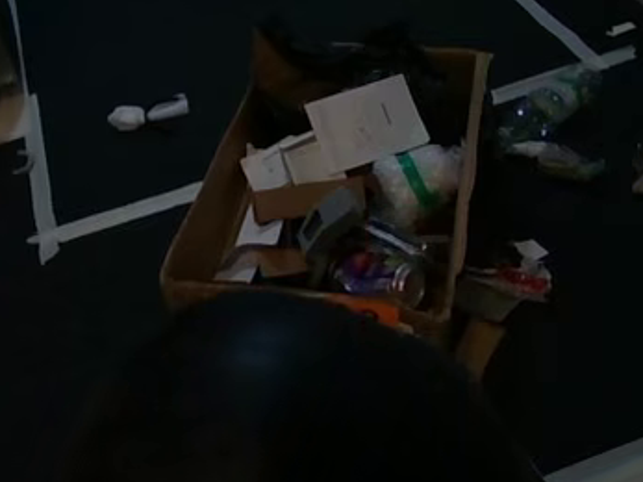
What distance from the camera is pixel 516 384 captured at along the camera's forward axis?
2.881ft

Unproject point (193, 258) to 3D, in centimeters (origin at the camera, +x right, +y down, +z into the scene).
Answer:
(-14.9, 2.0, 86.0)

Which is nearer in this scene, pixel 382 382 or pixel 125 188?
pixel 382 382

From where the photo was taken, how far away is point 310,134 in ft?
3.158

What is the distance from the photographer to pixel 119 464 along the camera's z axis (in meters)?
0.095

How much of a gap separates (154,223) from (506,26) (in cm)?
73.6

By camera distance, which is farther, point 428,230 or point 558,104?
point 558,104

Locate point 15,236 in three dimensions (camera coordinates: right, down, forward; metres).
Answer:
(-0.468, -0.007, 1.110)

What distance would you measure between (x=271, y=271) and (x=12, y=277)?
1.340 ft

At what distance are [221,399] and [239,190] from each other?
0.885 metres

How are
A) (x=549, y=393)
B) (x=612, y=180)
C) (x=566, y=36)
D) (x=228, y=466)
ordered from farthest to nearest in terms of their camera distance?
(x=566, y=36), (x=612, y=180), (x=549, y=393), (x=228, y=466)

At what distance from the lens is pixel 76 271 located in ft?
3.448

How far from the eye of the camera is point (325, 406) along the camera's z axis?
0.100 meters

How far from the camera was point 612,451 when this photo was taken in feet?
2.678

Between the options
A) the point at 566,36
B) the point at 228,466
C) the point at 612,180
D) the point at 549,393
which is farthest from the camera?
the point at 566,36

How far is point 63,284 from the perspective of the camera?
3.389ft

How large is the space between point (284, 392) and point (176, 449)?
0.016 m

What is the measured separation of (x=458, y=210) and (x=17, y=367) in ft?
1.923

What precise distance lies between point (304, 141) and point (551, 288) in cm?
35.8

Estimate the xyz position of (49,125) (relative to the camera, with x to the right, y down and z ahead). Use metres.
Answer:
(-0.486, -0.207, 1.298)

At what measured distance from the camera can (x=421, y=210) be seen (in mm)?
909

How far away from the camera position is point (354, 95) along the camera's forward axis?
0.960m

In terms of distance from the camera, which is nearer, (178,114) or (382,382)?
(382,382)
